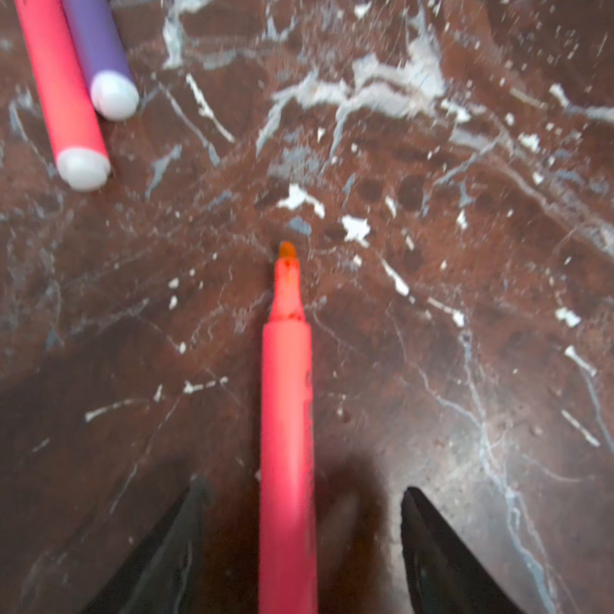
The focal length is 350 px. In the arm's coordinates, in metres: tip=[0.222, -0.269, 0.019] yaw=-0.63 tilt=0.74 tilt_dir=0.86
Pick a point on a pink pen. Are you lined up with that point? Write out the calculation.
Pink pen: at (74, 139)
Spot straight below the gripper: (300, 511)
Offset right in the picture ≈ -0.073 m
Offset up in the picture ≈ 0.103 m
Picture right, in the arm's axes = (cos(yaw), sin(yaw)) = (cos(-0.63), sin(-0.63)) = (0.808, -0.589)
Picture up, in the arm's axes = (-sin(yaw), cos(yaw)) = (0.589, 0.808)
Move = offset right × picture right + offset up × picture up = -0.073 × (0.808, -0.589) + 0.103 × (0.589, 0.808) = (0.002, 0.126) m
Target = tip + move = (0.222, -0.269) + (0.002, 0.126) = (0.224, -0.143) m
Length of the move = √(0.002² + 0.126²) = 0.126 m
Lined up (within 0.02 m)? 0.126 ≥ 0.02, so no
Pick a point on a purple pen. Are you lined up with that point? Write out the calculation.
Purple pen: at (102, 59)
Spot straight below the gripper: (300, 511)
Offset right in the picture ≈ -0.067 m
Offset up in the picture ≈ 0.133 m
Picture right, in the arm's axes = (cos(yaw), sin(yaw)) = (cos(-0.63), sin(-0.63)) = (0.808, -0.589)
Picture up, in the arm's axes = (-sin(yaw), cos(yaw)) = (0.589, 0.808)
Move = offset right × picture right + offset up × picture up = -0.067 × (0.808, -0.589) + 0.133 × (0.589, 0.808) = (0.024, 0.147) m
Target = tip + move = (0.222, -0.269) + (0.024, 0.147) = (0.246, -0.122) m
Length of the move = √(0.024² + 0.147²) = 0.149 m
Lined up (within 0.02 m)? 0.149 ≥ 0.02, so no
